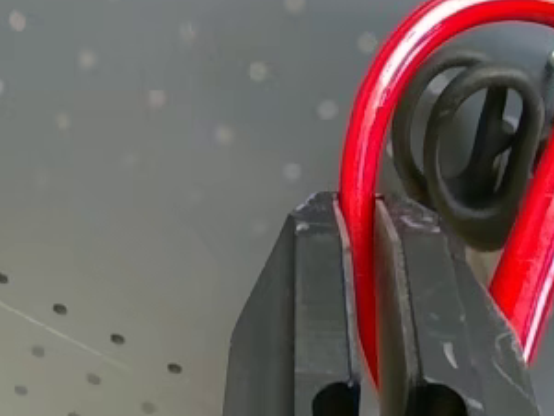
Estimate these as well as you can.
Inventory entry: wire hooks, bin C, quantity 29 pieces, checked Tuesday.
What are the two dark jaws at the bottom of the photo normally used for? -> Gripping and holding objects
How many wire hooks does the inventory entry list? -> 29 pieces
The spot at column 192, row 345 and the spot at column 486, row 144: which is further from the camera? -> The spot at column 192, row 345
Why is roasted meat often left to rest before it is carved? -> Resting helps the meat keep more of its juices when it is cut.
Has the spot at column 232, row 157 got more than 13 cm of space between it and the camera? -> Yes
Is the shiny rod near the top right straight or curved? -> Curved
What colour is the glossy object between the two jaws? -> The glossy object is red.
